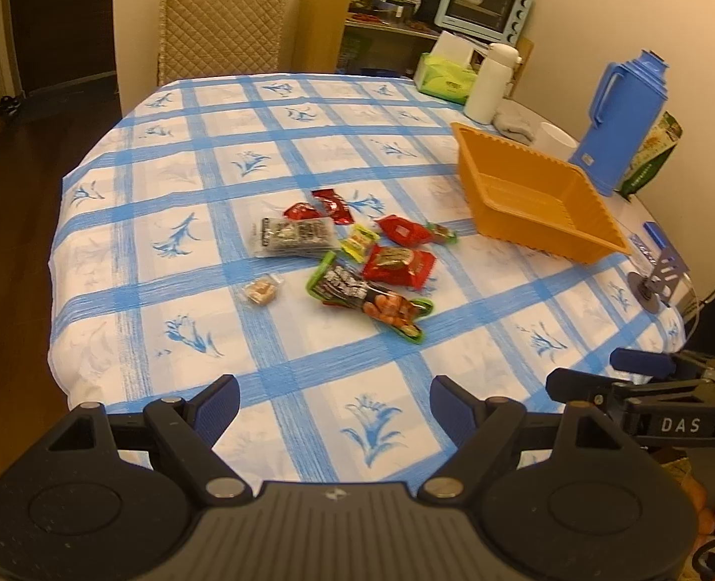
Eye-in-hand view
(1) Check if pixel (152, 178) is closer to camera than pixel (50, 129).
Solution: yes
